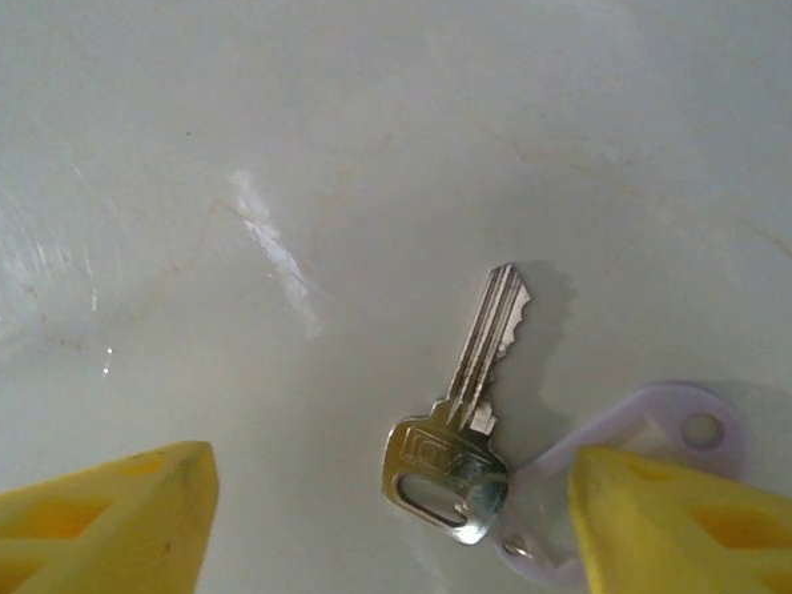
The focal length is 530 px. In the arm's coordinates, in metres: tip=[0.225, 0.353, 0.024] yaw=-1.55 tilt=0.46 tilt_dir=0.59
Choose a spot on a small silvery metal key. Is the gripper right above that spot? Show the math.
Small silvery metal key: pixel (439, 457)
Spot straight below the gripper: (406, 446)
Gap right in the picture ≈ 0.006 m
Gap up in the picture ≈ -0.002 m
Picture right, in the arm's axes = (cos(yaw), sin(yaw)) = (cos(-1.55), sin(-1.55)) = (0.021, -1.000)
Picture up, in the arm's axes = (-sin(yaw), cos(yaw)) = (1.000, 0.021)
Move = gap right × picture right + gap up × picture up = 0.006 × (0.021, -1.000) + (-0.002) × (1.000, 0.021) = (-0.002, -0.006) m
Goal = tip + move = (0.225, 0.353) + (-0.002, -0.006) = (0.223, 0.347) m
Length of the move = √((-0.002)² + (-0.006)²) = 0.006 m
Lined up (within 0.02 m)? 0.006 < 0.02, so yes
